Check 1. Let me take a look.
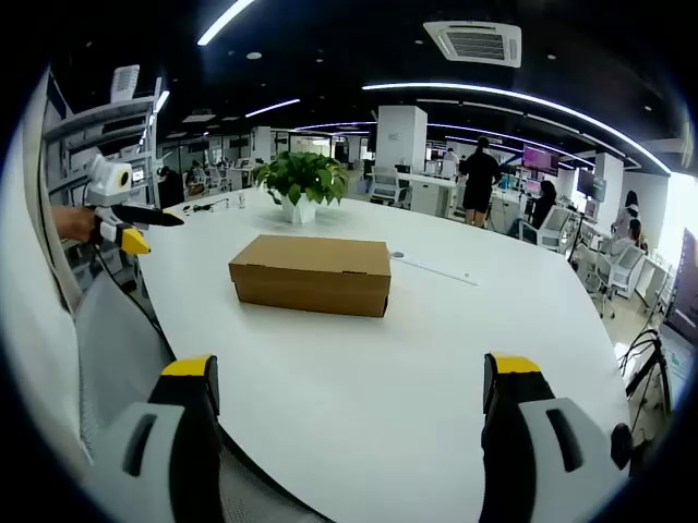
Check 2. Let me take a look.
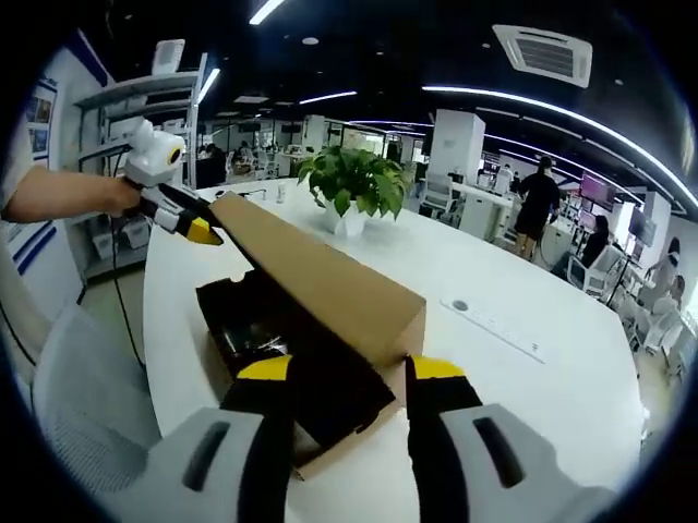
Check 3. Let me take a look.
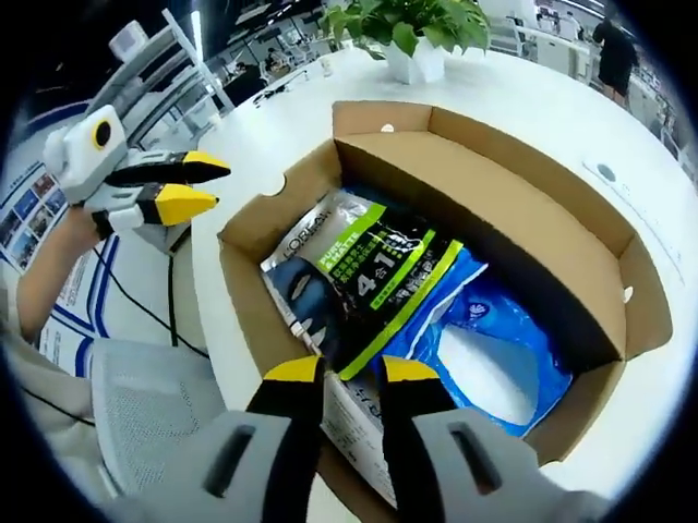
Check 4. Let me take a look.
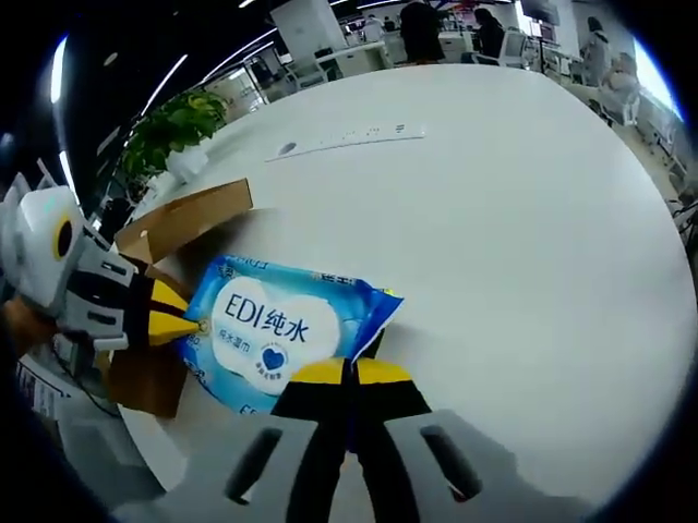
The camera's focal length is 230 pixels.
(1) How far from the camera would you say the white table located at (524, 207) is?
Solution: Roughly 16.4 cm
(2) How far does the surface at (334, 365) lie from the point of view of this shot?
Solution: Roughly 9.6 cm
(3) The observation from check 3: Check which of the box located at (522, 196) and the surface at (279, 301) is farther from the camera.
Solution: The surface at (279, 301)
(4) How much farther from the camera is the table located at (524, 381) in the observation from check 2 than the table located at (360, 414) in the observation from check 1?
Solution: 4.0 cm
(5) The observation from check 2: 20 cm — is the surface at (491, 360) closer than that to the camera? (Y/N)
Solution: N
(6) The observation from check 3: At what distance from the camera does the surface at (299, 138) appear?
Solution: Roughly 43.3 cm
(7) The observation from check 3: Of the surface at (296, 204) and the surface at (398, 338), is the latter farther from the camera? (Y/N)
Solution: N
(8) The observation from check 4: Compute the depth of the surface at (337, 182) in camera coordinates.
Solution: Roughly 26.8 cm
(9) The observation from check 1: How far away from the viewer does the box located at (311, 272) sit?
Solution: Roughly 38.2 cm
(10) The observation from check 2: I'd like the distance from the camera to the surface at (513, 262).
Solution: Roughly 75.1 cm
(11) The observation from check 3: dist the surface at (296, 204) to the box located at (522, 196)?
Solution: Roughly 21.6 cm
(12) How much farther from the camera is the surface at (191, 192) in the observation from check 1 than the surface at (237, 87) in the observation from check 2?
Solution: 84.0 cm
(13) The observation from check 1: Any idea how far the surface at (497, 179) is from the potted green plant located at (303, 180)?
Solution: Roughly 252.7 cm
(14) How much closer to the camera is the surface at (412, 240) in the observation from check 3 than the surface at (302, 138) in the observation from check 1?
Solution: 570.8 cm
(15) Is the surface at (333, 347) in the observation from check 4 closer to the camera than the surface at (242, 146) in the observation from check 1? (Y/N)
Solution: Y
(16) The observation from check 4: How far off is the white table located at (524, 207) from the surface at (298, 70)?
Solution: Roughly 345.0 cm
